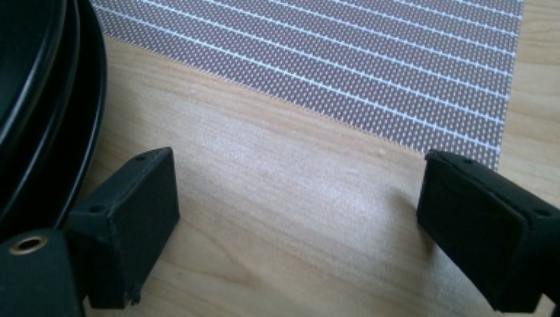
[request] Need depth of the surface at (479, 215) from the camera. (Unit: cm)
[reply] Roughly 7 centimeters from the viewpoint.
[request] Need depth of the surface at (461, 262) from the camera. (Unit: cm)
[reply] Roughly 7 centimeters from the viewpoint.
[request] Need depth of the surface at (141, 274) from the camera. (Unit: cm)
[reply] Roughly 7 centimeters from the viewpoint.
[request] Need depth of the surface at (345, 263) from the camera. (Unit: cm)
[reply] Roughly 9 centimeters from the viewpoint.
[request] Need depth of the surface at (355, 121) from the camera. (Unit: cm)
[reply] Roughly 12 centimeters from the viewpoint.
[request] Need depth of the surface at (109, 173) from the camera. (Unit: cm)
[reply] Roughly 11 centimeters from the viewpoint.
